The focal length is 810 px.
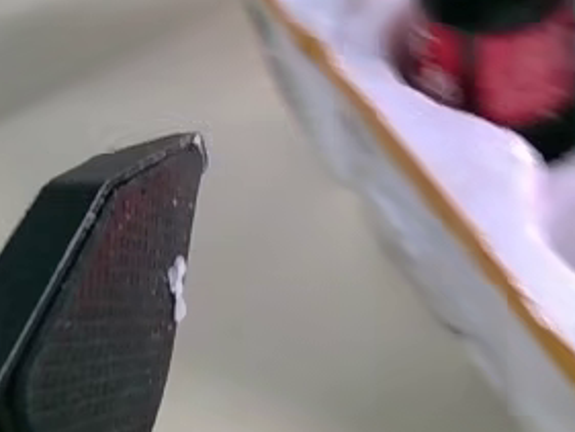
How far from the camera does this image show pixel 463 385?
0.265 meters

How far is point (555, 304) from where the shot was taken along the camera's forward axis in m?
0.170

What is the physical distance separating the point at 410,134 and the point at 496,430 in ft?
0.335

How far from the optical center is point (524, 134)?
0.755ft

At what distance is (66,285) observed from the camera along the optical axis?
0.222 feet

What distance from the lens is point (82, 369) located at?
0.070 m

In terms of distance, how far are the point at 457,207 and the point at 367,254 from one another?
0.111 metres

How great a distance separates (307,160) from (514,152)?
14.4 centimetres

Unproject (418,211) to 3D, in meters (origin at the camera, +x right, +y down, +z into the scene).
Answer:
(0.037, -0.001, 0.226)

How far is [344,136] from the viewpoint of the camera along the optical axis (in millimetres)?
269

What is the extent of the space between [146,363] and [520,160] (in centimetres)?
14.1

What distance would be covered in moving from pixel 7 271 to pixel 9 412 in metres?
0.013

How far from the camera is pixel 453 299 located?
0.242 metres

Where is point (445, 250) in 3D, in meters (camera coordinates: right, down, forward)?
(0.043, 0.009, 0.218)

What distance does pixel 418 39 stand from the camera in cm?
22.9

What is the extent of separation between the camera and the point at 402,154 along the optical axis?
0.702ft

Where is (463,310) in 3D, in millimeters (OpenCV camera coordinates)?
(52, 27, 236)

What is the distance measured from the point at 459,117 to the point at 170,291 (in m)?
0.140
